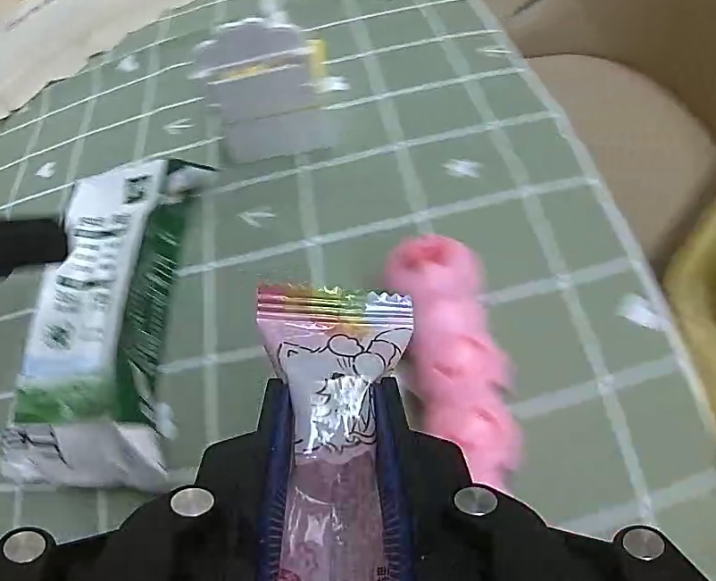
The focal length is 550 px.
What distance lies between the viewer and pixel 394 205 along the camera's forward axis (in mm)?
252

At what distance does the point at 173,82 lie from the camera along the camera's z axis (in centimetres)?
34.5

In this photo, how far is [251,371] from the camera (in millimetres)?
219

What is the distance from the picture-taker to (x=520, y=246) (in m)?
0.23

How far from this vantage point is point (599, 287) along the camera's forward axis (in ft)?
0.70

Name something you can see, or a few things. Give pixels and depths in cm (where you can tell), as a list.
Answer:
- pink candy wrapper [332,463]
- pink ridged toy [453,357]: 18.0 cm
- carton [100,320]: 20.8 cm

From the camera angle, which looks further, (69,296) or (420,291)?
(69,296)

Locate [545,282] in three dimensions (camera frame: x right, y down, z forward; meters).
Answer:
(0.077, -0.003, 0.219)

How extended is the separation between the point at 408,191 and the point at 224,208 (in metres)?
0.09

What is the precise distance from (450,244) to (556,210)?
7.4 cm

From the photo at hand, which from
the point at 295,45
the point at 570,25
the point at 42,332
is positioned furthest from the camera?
the point at 570,25

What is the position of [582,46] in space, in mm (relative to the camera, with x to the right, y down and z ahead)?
(382, -401, 806)

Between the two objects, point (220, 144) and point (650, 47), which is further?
point (650, 47)

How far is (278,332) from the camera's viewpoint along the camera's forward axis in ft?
0.50

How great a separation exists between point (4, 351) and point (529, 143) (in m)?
0.29

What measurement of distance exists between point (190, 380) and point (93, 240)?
0.262 feet

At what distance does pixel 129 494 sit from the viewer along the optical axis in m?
0.20

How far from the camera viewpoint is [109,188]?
247 millimetres
